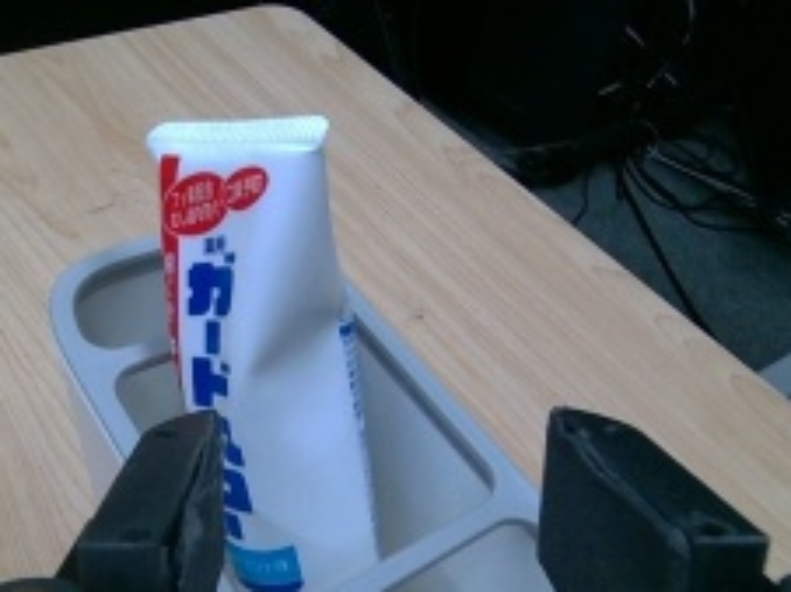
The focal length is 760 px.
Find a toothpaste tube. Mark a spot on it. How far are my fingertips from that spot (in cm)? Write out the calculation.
Where the fingertips would meet: pixel (380, 457), depth ~ 11.2 cm
Toothpaste tube: pixel (257, 299), depth ~ 16.0 cm
Forward = object depth - fingertip depth = 16.0 - 11.2 = 4.8 cm
Right of the fingertips ~ -2.2 cm
Down from the fingertips ~ -3.0 cm
Straight-line distance = sqrt(forward**2 + right**2 + down**2) = sqrt(4.8**2 + (-2.2)**2 + (-3.0)**2) = 6.1 cm
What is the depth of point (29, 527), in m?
0.28
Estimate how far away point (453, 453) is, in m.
0.19
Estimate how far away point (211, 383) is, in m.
0.17
